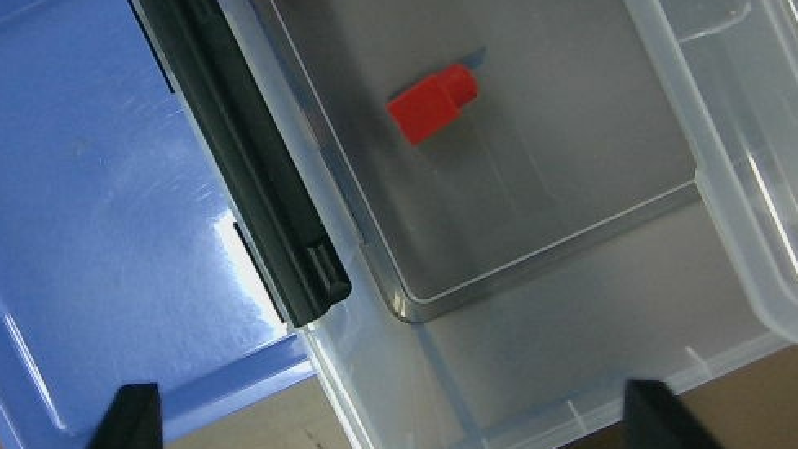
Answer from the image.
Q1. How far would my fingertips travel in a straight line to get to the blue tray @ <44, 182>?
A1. 427mm.

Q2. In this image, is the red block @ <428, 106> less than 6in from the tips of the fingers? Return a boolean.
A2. False

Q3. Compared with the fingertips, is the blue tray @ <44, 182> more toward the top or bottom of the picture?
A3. Top.

